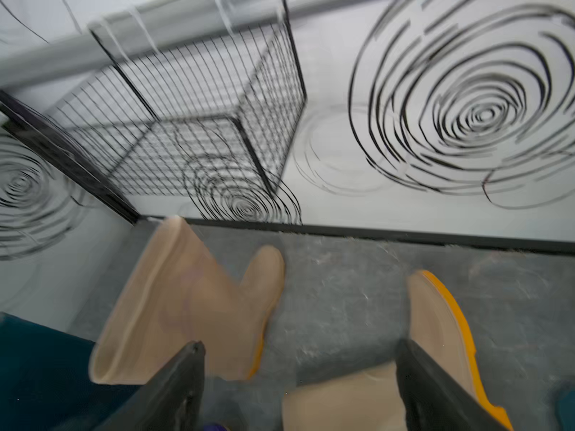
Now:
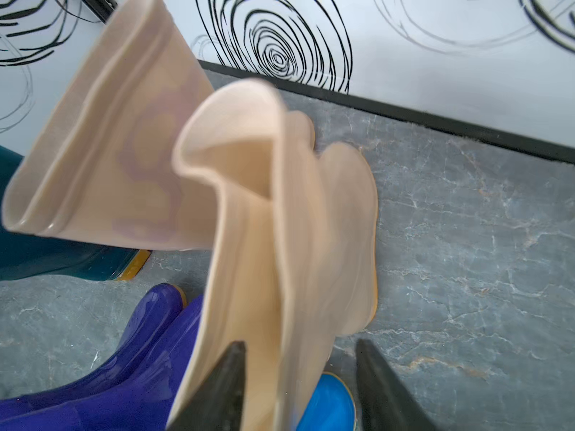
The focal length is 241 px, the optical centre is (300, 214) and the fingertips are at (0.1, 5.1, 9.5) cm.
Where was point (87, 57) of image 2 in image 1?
[142, 262]
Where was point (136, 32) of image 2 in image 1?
[172, 244]
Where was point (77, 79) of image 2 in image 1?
[137, 277]
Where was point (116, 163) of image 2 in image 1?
[159, 323]
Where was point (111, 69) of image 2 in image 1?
[160, 267]
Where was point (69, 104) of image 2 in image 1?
[134, 294]
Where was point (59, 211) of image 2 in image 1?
[128, 364]
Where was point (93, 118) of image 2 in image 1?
[150, 300]
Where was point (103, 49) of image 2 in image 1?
[152, 256]
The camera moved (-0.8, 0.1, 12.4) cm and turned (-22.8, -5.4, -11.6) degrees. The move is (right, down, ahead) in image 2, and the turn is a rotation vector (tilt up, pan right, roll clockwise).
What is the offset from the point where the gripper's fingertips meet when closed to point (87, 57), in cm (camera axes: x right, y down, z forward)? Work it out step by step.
Match in image 1: (142, 262)
Lens distortion: small
Without the rotation = (142, 262) rotated by (22.8, 5.4, 11.6) degrees = (173, 135)
Parallax in x = 173 − 87 = 86 px
Pixels from centre = 173 − 300 = -127 px
Depth = (focal length × move right − pixels from centre × move ahead) ÷ parallax = (241 × (-0.8) − (-127) × 12.4) ÷ 86 = (-192.8 − (-1574.8)) ÷ 86 = 1382 ÷ 86 = 16.1 cm
Right of the camera ≈ -14.2 cm
Down from the camera ≈ -9.9 cm
From the fingertips = (right, down, depth) − fingertips = (-14.2, -9.9, 16.1) − (0.1, 5.1, 9.5) = (-14.3, -15.0, 6.6) cm
Would closing now pinch that exact spot? no
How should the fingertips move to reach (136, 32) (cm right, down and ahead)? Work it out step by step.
Match in image 1: (172, 244)
Lens distortion: small, but non-square pixels can throw off triangulation
Estimated depth ≈ 15.4 cm
Right of the camera ≈ -10.5 cm
Down from the camera ≈ -10.9 cm
From the fingertips = (right, down, depth) − fingertips = (-10.5, -10.9, 15.4) − (0.1, 5.1, 9.5) = (-10.6, -16.0, 5.9) cm
Would closing now pinch that exact spot? no
